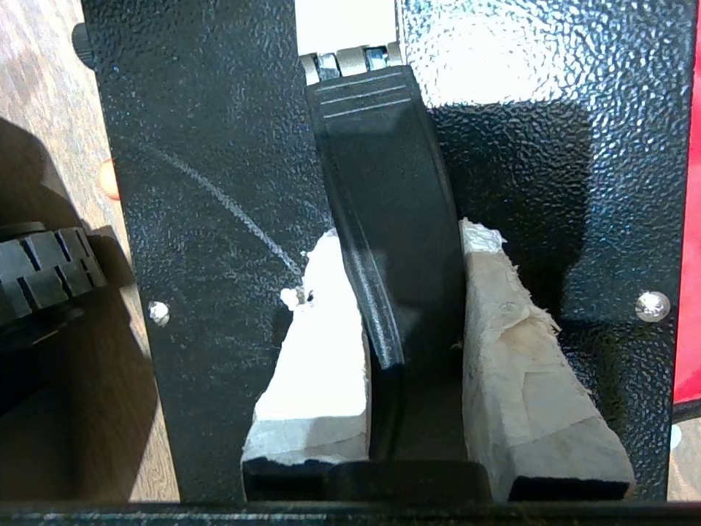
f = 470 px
depth reading for pixel (104, 458)	438 millimetres
depth at pixel (60, 304)	361 millimetres
pixel (49, 23) camera distance	428 millimetres
est. distance pixel (125, 345) to pixel (678, 456)	474 millimetres
